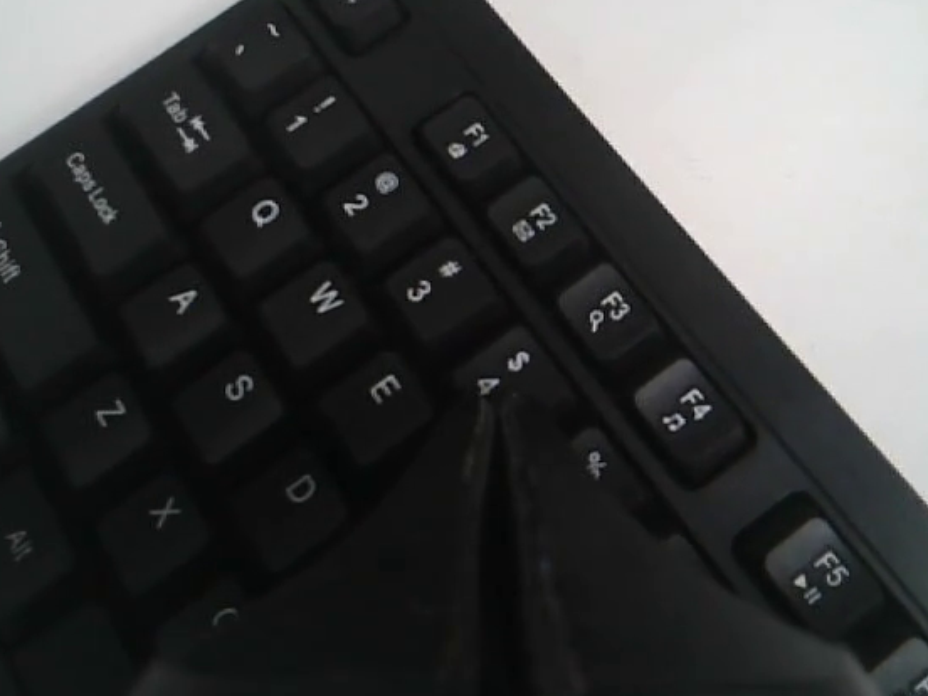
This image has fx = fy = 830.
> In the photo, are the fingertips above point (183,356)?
No.
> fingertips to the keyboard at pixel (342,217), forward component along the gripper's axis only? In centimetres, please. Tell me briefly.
Around 3.4 centimeters forward.
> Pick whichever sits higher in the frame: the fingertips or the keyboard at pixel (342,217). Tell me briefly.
The keyboard at pixel (342,217) is higher in the frame.
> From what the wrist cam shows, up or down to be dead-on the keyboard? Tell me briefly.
In the picture, up.
